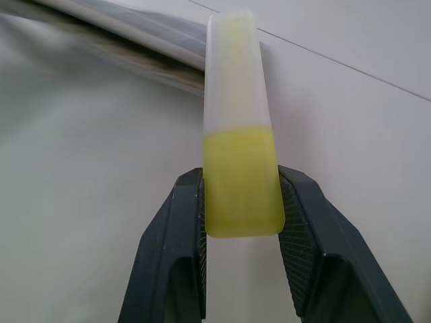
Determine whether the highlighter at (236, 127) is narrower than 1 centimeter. no
